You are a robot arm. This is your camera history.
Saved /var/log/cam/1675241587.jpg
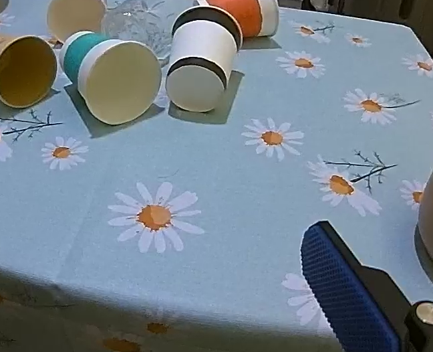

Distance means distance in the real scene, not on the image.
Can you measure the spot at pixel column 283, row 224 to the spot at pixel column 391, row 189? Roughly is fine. approximately 0.11 meters
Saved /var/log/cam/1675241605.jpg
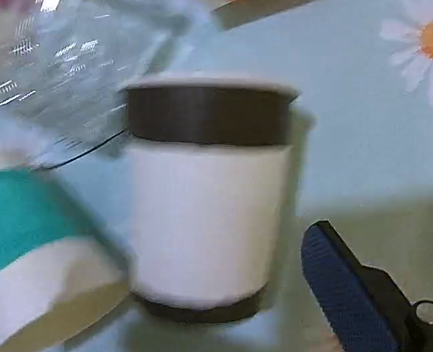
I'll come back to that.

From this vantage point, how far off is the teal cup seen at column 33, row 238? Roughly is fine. approximately 0.16 meters
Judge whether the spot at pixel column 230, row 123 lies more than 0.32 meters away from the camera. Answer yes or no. no
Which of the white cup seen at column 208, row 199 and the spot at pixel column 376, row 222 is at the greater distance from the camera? the spot at pixel column 376, row 222
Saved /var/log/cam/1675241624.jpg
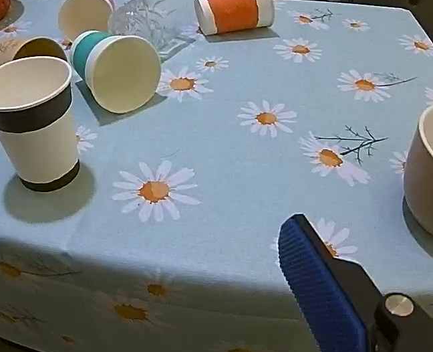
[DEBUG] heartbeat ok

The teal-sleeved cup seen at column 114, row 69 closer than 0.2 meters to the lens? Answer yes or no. no
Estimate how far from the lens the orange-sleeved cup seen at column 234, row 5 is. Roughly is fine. approximately 0.48 meters
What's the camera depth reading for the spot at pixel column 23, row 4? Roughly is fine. approximately 0.62 meters
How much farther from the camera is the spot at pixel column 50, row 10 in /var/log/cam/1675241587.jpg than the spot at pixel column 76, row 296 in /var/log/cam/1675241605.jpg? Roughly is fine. 0.26 meters
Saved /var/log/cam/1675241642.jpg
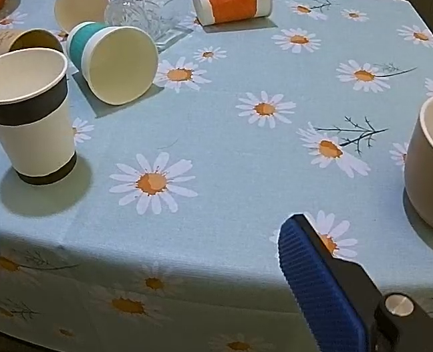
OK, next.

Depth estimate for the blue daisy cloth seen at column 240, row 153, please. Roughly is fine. approximately 0.34 meters
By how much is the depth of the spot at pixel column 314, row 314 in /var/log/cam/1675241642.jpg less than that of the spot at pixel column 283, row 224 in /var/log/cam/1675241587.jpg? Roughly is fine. 0.19 meters
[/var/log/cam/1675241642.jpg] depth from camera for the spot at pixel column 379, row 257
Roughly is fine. approximately 0.26 meters
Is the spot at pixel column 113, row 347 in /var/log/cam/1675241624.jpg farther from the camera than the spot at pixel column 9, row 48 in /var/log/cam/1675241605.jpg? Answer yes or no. yes
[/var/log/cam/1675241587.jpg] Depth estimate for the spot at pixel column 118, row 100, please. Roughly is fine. approximately 0.34 meters
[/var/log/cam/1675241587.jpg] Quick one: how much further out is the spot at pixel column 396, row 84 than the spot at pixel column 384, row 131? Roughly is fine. approximately 0.07 meters
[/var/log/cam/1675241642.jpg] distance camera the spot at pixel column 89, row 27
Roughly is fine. approximately 0.37 meters
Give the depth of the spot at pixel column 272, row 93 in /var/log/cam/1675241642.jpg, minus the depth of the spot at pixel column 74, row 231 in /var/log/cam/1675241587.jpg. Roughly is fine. 0.13 meters
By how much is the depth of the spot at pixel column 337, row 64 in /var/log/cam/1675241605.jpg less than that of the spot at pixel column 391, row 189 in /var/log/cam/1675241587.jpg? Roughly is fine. 0.13 meters
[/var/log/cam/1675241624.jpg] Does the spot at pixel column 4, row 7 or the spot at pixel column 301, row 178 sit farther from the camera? the spot at pixel column 4, row 7
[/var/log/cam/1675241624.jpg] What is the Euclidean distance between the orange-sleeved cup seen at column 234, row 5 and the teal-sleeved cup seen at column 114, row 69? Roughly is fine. approximately 0.20 meters
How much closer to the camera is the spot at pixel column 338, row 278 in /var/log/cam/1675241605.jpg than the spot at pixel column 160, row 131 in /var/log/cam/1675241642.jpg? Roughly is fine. 0.26 meters
